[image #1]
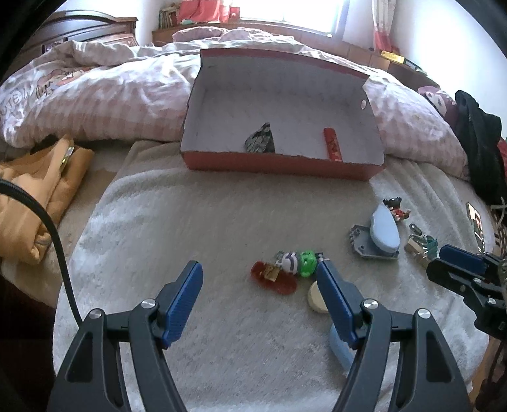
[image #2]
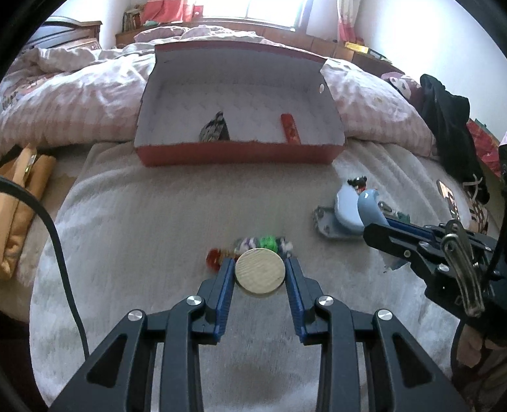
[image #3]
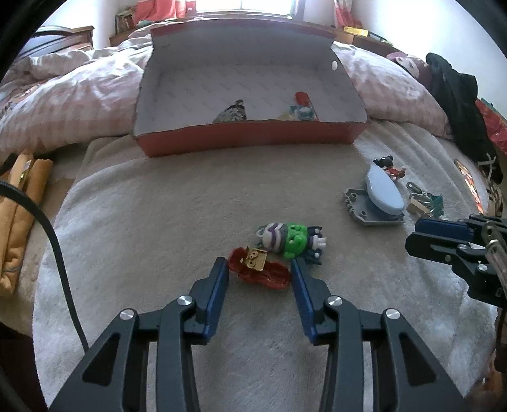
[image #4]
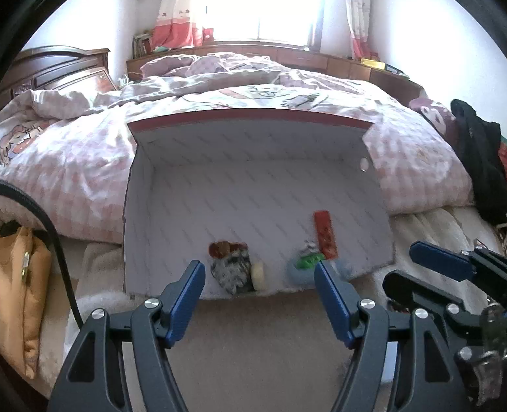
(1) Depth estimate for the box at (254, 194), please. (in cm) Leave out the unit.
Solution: 24.2
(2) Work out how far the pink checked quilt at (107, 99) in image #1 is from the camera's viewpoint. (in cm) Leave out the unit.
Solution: 25.4
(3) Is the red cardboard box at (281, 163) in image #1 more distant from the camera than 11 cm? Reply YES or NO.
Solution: YES
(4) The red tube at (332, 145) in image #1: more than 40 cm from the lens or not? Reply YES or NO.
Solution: NO
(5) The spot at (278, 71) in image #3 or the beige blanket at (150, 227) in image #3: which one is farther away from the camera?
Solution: spot at (278, 71) in image #3
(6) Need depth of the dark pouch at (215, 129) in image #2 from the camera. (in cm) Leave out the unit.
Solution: 22.7
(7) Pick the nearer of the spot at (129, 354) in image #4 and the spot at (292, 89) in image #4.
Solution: spot at (129, 354) in image #4
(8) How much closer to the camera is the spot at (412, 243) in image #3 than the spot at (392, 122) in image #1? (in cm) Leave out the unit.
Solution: 19.9
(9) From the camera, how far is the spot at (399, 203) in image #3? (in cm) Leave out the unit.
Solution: 14.8
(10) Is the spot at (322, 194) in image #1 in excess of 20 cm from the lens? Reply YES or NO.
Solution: YES
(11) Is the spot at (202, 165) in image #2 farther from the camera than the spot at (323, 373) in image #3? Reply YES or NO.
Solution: YES
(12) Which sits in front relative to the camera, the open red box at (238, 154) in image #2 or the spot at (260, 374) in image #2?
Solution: spot at (260, 374) in image #2
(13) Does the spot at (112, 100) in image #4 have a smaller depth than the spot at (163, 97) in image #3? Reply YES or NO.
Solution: NO
